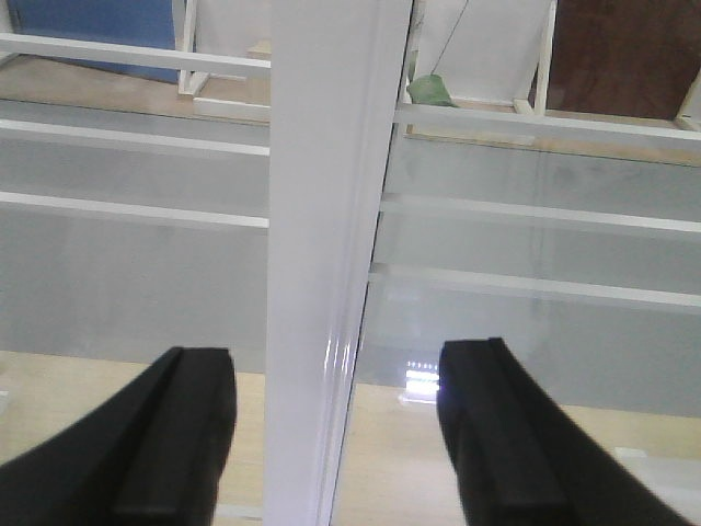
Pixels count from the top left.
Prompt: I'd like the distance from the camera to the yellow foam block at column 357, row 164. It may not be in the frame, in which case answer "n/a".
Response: n/a

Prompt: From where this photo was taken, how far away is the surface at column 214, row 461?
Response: 95 millimetres

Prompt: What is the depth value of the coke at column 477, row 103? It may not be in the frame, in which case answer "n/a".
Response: n/a

